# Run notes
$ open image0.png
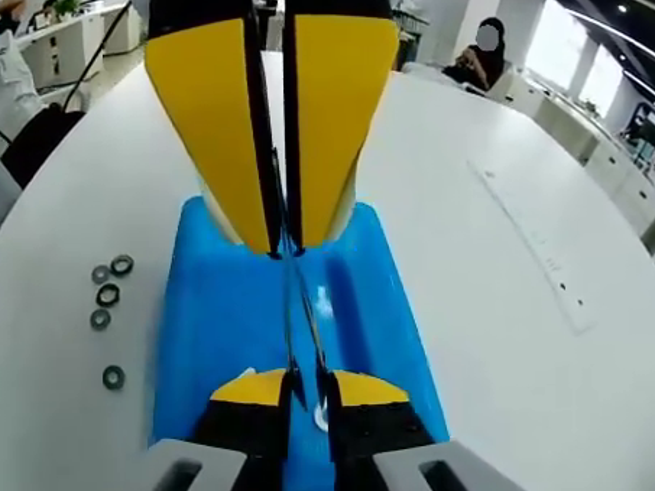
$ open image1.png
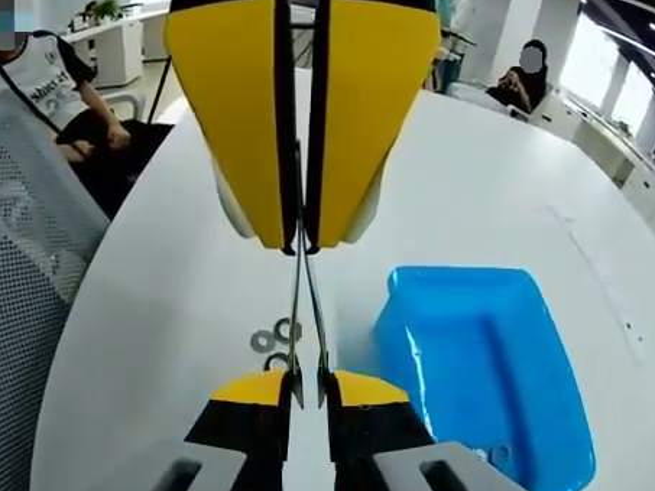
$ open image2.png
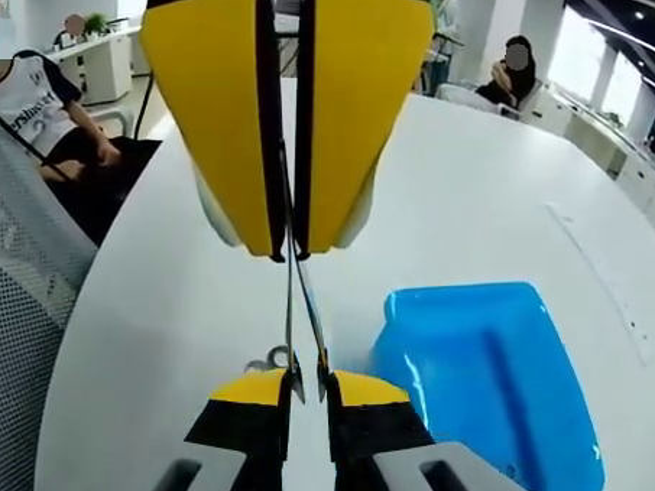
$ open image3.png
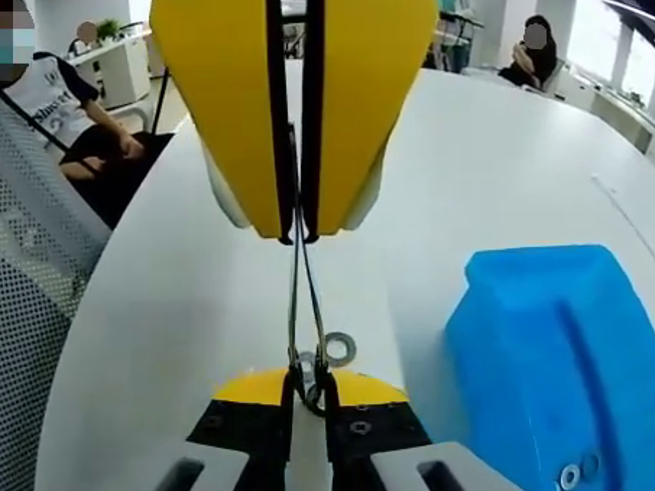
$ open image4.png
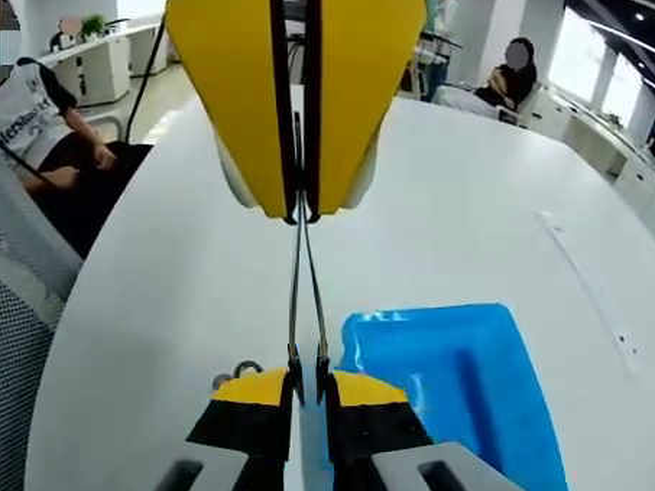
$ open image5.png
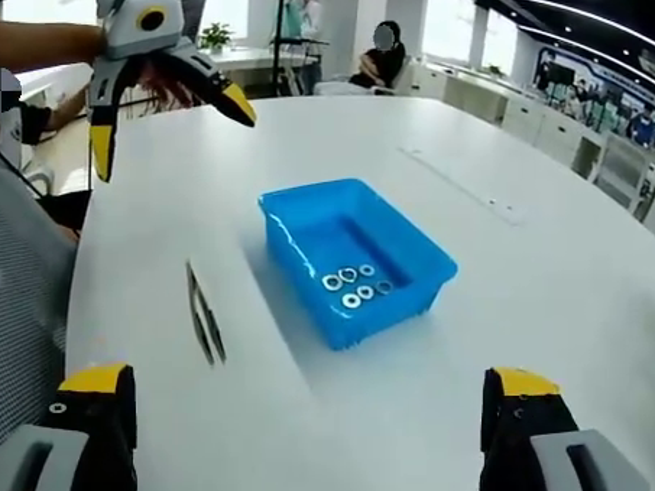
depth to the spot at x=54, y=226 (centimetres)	25.0
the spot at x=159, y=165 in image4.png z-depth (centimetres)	34.1
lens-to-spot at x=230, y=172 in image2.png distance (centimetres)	4.6
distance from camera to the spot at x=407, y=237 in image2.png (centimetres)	28.5
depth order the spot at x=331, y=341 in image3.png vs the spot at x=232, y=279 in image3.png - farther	spot at x=232, y=279 in image3.png
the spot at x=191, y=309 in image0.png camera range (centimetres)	16.7
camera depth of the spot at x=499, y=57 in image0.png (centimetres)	173.8
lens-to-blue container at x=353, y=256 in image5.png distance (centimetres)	31.8
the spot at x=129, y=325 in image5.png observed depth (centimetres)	21.9
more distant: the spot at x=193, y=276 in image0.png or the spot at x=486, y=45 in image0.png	spot at x=486, y=45 in image0.png
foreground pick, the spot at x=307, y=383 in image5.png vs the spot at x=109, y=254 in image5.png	spot at x=307, y=383 in image5.png
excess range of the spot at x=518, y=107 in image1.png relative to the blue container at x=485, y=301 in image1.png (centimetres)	161.8
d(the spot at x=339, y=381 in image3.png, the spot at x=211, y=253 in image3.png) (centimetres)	13.0
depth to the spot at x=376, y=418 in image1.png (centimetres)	7.4
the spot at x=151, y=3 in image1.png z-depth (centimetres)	278.3
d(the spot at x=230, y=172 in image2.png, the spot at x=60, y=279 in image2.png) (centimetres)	24.9
